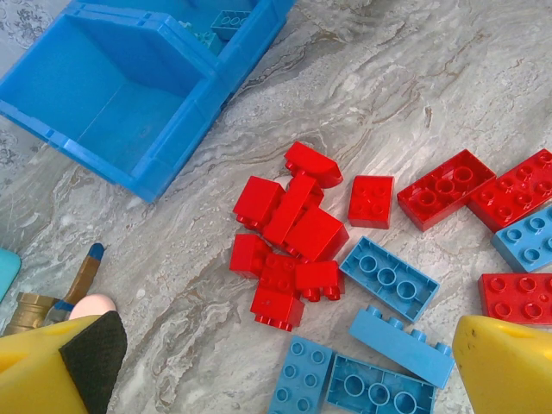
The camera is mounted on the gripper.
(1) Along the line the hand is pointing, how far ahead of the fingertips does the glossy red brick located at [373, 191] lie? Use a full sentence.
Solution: The glossy red brick located at [373, 191] lies ahead of the gripper tips, along the gripper axis, by 188 mm.
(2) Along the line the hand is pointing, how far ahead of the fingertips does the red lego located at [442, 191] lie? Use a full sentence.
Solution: The red lego located at [442, 191] lies ahead of the gripper tips, along the gripper axis, by 175 mm.
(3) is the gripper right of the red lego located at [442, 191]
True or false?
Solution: false
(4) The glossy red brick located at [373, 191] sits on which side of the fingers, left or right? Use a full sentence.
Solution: Aligning the TCP with the glossy red brick located at [373, 191] requires a shift to the right.
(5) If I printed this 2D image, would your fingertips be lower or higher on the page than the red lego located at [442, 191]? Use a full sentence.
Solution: The fingertips are lower in the 2D image.
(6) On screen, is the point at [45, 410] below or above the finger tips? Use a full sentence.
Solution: In the frame, the point at [45, 410] is below the finger tips.
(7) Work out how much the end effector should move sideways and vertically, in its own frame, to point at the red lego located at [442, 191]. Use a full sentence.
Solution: To line the gripper up with the red lego located at [442, 191] in its own frame, it should move 123 mm to the right and 30 mm down.
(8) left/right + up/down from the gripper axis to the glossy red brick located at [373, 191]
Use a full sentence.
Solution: The sideways and vertical offset from the gripper's axis to the glossy red brick located at [373, 191] is 72 mm to the right and 36 mm down.
